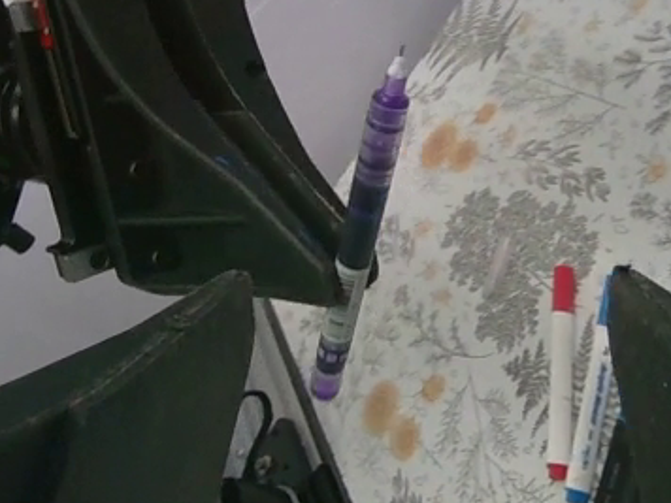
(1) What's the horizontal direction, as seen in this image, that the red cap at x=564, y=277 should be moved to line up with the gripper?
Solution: left
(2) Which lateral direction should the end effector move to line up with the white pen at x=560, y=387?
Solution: right
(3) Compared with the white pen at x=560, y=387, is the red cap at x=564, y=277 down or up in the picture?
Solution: up
